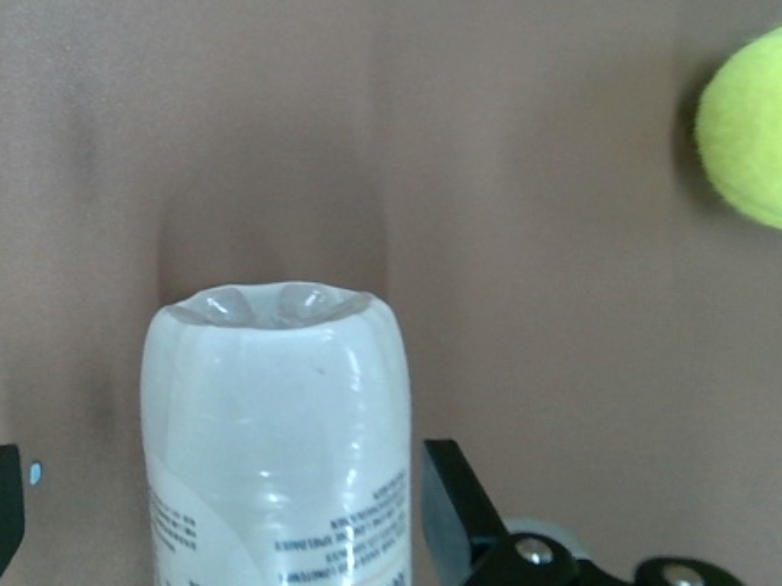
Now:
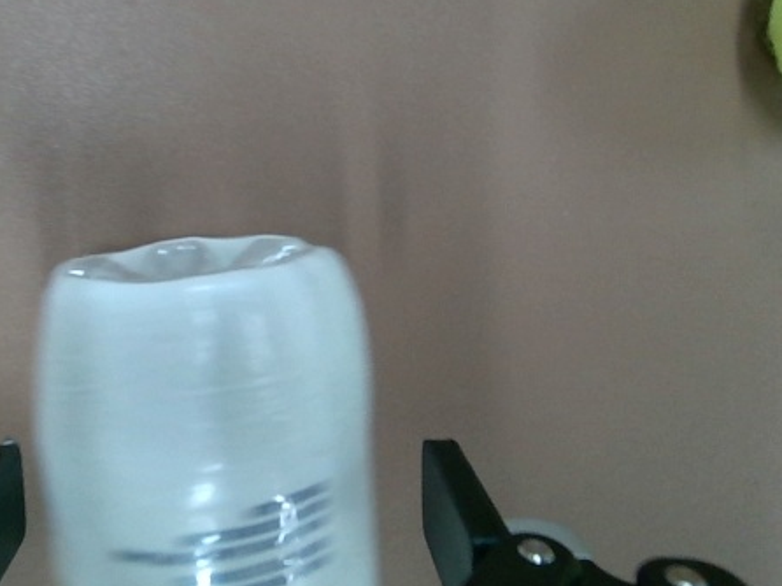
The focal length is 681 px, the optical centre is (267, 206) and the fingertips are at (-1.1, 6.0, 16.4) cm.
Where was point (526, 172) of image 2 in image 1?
[490, 241]
